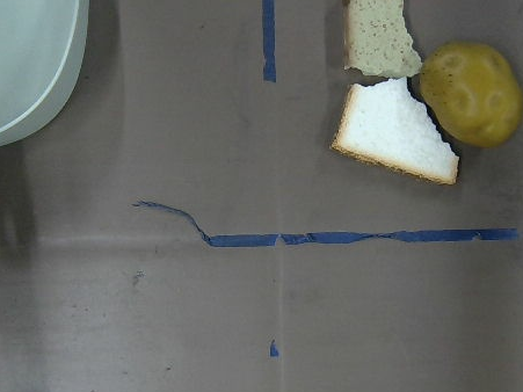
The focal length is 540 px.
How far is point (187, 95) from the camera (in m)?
0.456
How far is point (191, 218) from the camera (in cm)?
46.1
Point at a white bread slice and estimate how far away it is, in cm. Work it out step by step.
Pixel: (387, 131)
Opposite edges: (391, 168), (412, 97)
Size in the image = √((412 − 391)² + (168 − 97)²) = 74 px
Physical size ≈ 6.1 cm
Depth = focal length × physical size ÷ size in the image = 540 × 6.1 ÷ 74 = 44.5 cm
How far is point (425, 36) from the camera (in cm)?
46.1
